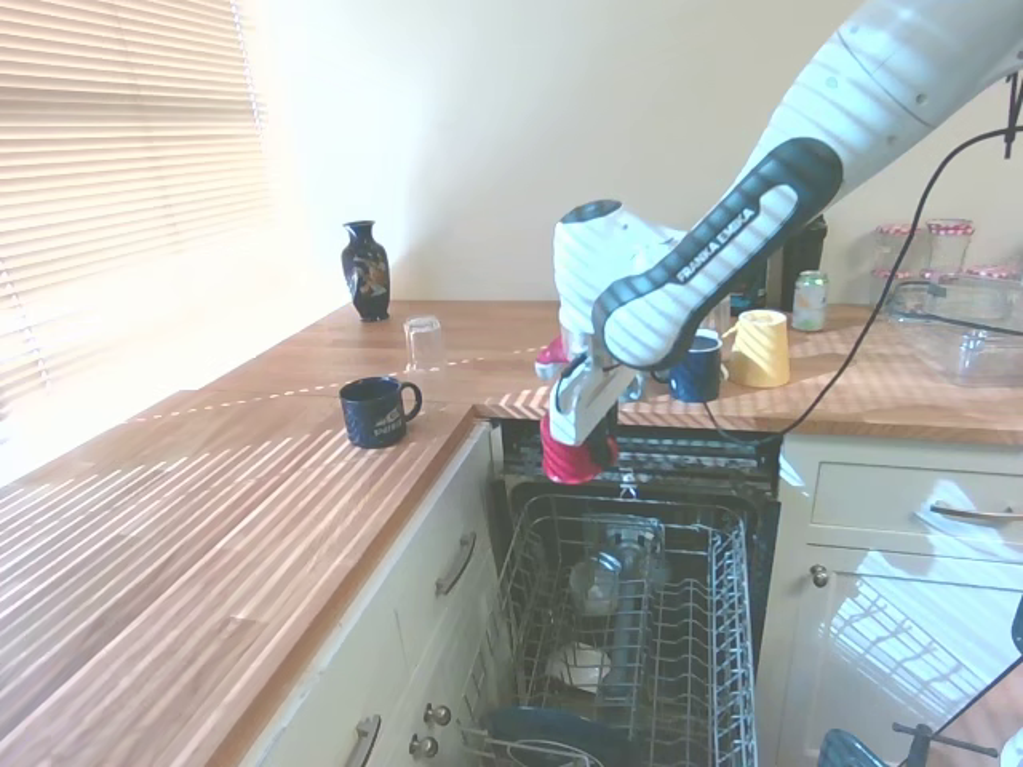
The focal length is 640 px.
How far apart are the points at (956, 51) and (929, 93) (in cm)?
2.8
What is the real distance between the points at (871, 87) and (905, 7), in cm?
5.2
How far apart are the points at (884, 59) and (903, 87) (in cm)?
2.4
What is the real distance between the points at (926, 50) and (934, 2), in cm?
2.9
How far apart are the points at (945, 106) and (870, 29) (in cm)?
8.0
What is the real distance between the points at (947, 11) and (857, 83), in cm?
6.3
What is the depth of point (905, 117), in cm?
47.0
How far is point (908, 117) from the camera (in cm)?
47.0
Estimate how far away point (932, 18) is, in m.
0.43
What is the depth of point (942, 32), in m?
0.43
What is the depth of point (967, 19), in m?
0.43
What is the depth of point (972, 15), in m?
0.43
